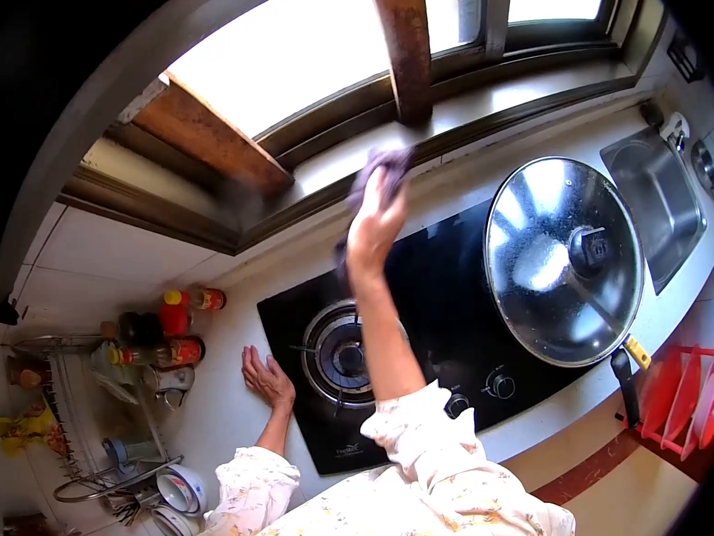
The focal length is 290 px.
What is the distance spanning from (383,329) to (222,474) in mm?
318

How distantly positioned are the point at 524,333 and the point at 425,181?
0.321 m

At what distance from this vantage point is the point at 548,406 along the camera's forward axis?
1.431ft

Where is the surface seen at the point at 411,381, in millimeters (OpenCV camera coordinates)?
(69, 136, 326)

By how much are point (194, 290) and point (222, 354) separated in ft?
0.556

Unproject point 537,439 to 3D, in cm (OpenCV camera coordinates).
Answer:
(39.9, 35.0, 43.4)

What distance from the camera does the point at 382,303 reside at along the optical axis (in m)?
0.320

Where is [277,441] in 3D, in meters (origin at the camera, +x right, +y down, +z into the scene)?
(-0.130, 0.307, 0.425)

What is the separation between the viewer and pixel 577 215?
0.319 metres

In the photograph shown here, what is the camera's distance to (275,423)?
458 millimetres

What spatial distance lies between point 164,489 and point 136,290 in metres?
0.605

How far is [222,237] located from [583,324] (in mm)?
567

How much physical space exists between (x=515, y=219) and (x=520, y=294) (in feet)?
0.682

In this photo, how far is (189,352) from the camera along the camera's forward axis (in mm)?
544

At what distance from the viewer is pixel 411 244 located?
69.5 cm

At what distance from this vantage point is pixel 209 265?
0.540m

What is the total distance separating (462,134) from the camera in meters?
0.394

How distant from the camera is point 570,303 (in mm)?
317
